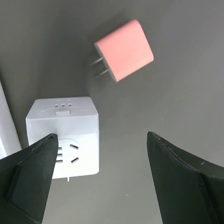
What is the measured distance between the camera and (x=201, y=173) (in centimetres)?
7.1

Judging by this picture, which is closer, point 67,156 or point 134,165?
point 67,156

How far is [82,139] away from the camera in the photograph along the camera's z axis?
155 millimetres

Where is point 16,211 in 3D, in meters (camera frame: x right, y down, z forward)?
(-0.042, 0.044, 0.079)

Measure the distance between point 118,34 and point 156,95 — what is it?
8.9 cm

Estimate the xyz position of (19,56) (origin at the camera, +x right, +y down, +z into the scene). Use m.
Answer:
(-0.090, -0.054, 0.175)

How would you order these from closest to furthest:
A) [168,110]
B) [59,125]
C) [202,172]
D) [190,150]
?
[202,172] → [59,125] → [168,110] → [190,150]

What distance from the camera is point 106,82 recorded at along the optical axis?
204mm

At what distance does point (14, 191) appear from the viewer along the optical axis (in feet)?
0.25

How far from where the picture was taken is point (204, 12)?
0.668ft

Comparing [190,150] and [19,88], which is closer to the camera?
[19,88]

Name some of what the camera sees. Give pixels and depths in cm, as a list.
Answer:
- white cube socket (64, 134): 15.0 cm
- pink plug (124, 50): 17.1 cm

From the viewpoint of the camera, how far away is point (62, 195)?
0.796 ft

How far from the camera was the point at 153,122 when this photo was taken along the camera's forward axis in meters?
0.24

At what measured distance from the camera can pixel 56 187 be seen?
23.6 cm

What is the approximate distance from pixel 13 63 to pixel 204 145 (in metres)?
0.26

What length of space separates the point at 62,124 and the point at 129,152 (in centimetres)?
12.2
